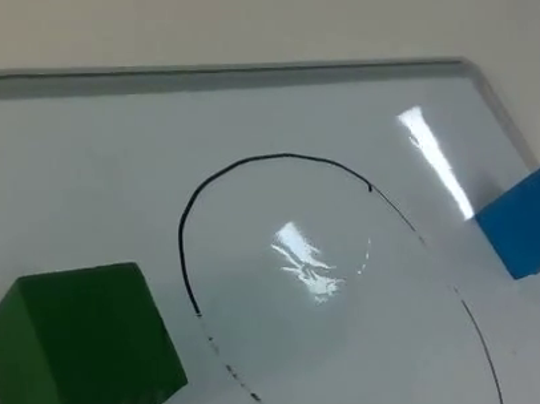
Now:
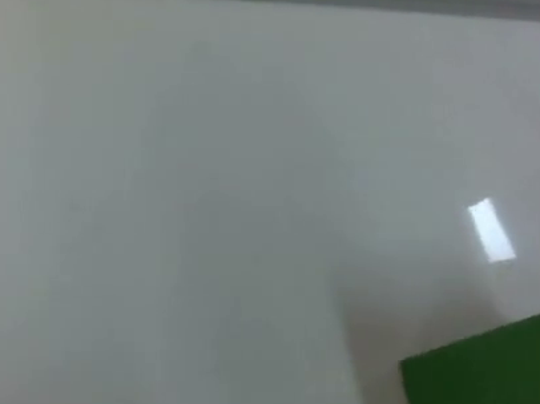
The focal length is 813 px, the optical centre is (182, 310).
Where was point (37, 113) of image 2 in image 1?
out of view
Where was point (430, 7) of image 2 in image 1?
[15, 100]
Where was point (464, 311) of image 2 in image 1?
hidden
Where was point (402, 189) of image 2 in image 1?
out of view
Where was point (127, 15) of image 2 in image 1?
out of view
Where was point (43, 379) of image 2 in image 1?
out of view
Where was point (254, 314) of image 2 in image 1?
out of view
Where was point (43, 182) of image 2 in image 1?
out of view
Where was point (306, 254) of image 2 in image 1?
out of view
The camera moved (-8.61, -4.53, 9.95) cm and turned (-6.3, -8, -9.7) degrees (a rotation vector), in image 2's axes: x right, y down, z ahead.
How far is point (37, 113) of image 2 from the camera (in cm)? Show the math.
In image 1: out of view, so can't triangulate
Depth by eye ≈ 20.0 cm
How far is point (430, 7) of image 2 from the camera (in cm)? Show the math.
In image 1: (15, 100)
Lens distortion: small
Without the rotation = (15, 100) rotated by (6.3, 8, 9.7) degrees = (172, -10)
Shift in x = 172 - 430 = -258 px
Pixels from centre = 172 - 182 = -10 px
Depth = (focal length × move right - pixels from centre × move ahead) / shift = (813 × (-8.61) - (-10) × 9.95) / (-258) = (-6999.93 - (-99.5)) / (-258) = -6900.43 / (-258) = 26.7 cm
